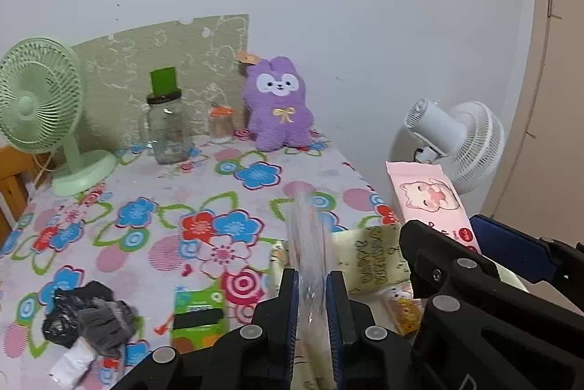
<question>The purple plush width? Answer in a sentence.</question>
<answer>It's about 4.7 inches across.</answer>
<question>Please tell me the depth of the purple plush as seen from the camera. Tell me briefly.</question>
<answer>Approximately 21.2 inches.</answer>
